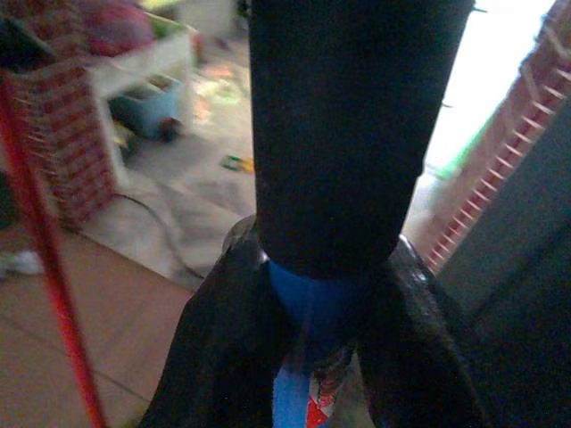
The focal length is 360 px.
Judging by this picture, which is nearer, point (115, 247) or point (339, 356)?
point (339, 356)

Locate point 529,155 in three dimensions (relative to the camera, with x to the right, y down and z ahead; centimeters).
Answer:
(28.3, -6.6, 41.9)

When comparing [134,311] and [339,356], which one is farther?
[134,311]

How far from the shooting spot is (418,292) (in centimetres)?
6.4

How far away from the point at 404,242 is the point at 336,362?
3.2 cm

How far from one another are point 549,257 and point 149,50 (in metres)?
1.04

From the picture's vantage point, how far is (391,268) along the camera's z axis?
67mm

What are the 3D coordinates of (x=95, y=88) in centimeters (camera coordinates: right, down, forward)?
(-47.0, -30.4, 88.5)

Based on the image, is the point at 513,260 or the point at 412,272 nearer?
the point at 412,272

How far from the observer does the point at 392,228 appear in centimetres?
6.1

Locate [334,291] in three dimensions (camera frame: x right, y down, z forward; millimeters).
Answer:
(8, 14, 63)

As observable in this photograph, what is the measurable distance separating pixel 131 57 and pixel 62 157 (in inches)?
12.97

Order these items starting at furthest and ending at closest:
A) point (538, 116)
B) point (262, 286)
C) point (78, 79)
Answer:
point (78, 79)
point (538, 116)
point (262, 286)

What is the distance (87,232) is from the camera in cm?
99.1

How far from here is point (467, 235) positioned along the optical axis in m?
0.52

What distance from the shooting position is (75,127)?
2.784 ft

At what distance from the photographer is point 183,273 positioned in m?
0.95

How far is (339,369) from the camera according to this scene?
3.47 inches

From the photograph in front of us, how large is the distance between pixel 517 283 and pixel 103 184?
0.97m

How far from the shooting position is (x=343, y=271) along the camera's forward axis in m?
0.06

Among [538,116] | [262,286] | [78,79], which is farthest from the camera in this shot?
[78,79]

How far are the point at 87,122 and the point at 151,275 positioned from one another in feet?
1.34

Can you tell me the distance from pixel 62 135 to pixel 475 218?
2.831 ft
